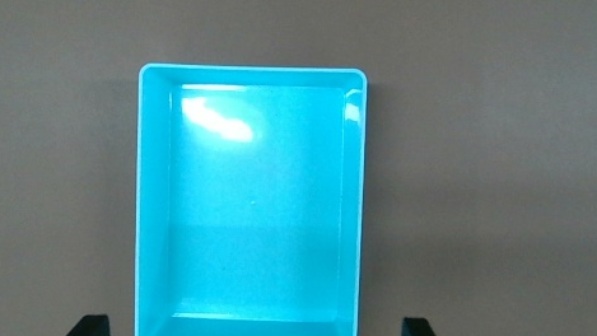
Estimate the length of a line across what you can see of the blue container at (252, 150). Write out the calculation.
Physical size: about 24.7 cm
Opposite edges: (137, 210), (361, 217)
Size in the image = sqrt((361 - 137)^2 + (217 - 210)^2) = 224 px
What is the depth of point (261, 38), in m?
0.621
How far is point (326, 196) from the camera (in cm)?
62.9
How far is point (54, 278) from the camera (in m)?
0.632
